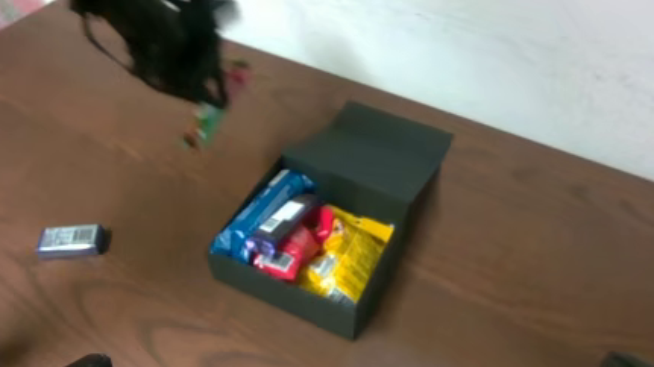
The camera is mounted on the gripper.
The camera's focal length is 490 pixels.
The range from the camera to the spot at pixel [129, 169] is 79 cm.
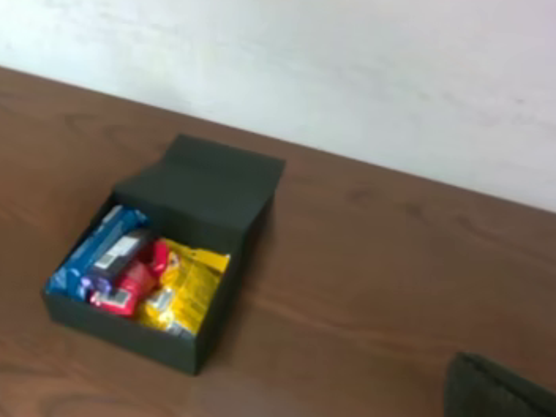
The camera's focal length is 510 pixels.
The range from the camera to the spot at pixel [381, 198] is 86 cm.
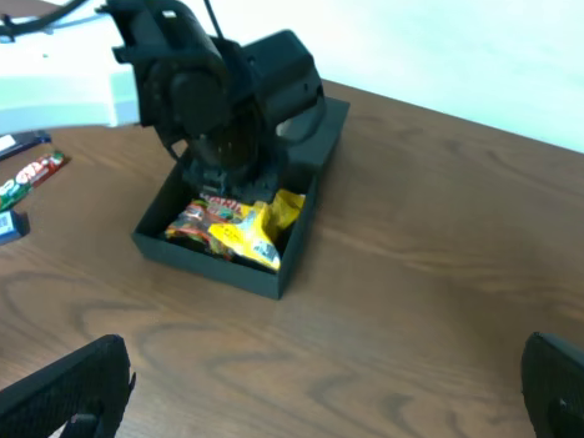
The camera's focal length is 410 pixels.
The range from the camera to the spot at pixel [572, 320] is 56 cm.
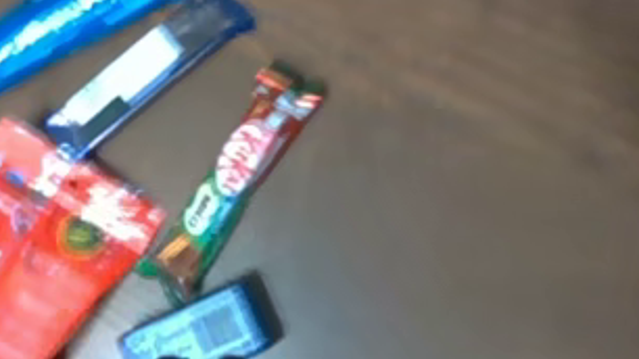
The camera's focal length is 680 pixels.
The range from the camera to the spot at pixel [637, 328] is 36 cm.
